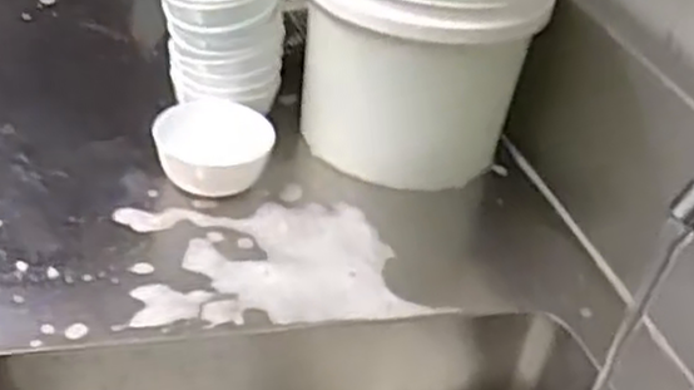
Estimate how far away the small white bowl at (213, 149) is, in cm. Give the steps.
Edges: (151, 137), (275, 137)
True span ≈ 11.4 cm
Span in pixels = 275 - 151 = 124 px
Focal length ≈ 940 px
Depth = focal length · true span / span in pixels = 940 · 11.4 / 124 = 86.4 cm
